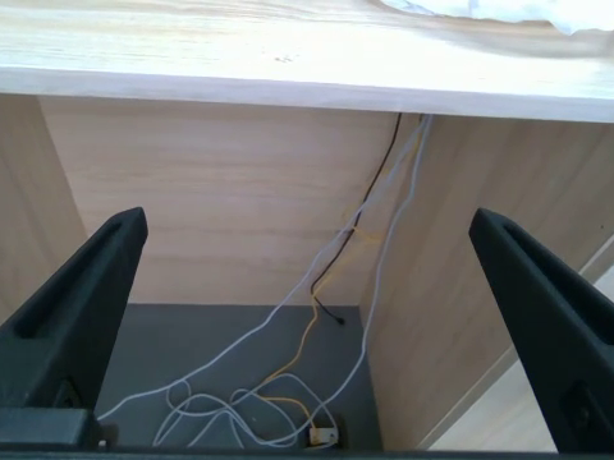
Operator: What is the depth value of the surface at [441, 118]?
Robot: Estimated at 762mm.
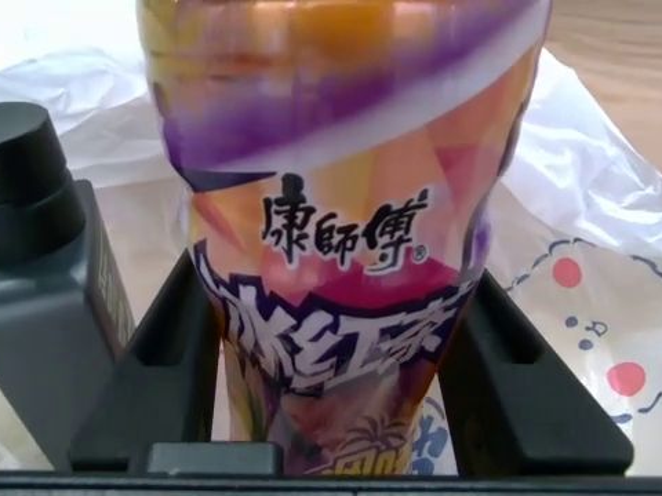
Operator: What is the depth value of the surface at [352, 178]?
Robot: Estimated at 61mm.
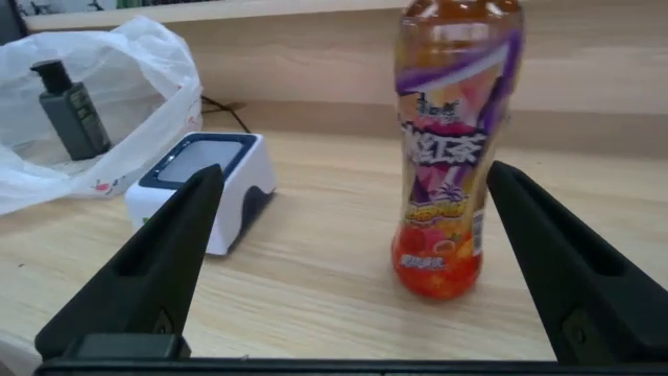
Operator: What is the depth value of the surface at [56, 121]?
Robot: Estimated at 460mm.
